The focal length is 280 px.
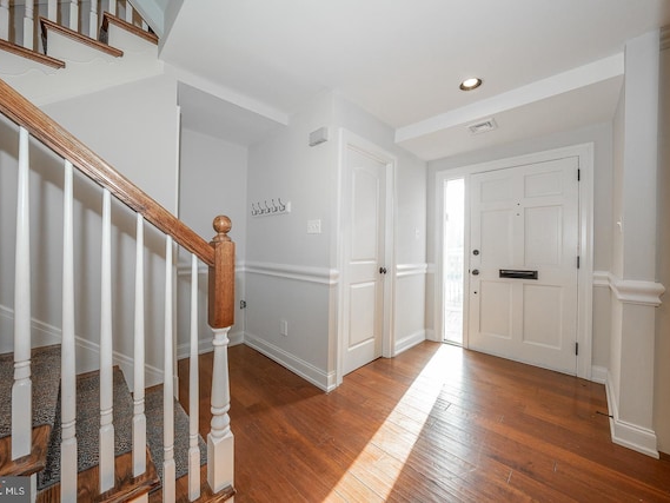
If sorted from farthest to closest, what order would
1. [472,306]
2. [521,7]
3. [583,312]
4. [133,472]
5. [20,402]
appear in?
[472,306]
[583,312]
[521,7]
[133,472]
[20,402]

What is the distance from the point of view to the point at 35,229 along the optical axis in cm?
153

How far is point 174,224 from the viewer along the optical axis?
950mm

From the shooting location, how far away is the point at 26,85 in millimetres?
1478

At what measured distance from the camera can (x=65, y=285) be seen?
30.0 inches

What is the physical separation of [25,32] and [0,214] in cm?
107

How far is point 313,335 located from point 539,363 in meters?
2.19

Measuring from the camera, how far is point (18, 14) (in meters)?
1.72

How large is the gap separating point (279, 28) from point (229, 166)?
5.65 feet

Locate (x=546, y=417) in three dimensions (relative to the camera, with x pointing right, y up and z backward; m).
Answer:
(1.40, -1.11, -1.91)

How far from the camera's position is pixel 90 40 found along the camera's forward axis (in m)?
1.62

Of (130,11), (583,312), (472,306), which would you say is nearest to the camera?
(130,11)

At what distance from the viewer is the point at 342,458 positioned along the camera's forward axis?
1.49m

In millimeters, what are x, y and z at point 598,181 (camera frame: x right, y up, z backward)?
(2258, 596, -2480)

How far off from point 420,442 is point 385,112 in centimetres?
257

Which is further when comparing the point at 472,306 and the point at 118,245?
the point at 472,306

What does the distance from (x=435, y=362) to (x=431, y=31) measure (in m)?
2.68

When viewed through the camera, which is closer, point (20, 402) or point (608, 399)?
point (20, 402)

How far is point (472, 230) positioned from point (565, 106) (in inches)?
51.5

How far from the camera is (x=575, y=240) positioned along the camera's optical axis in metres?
2.58

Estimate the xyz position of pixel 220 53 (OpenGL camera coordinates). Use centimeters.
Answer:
(-79, 135, -186)

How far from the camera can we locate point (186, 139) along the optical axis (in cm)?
277

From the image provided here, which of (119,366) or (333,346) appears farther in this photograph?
(333,346)
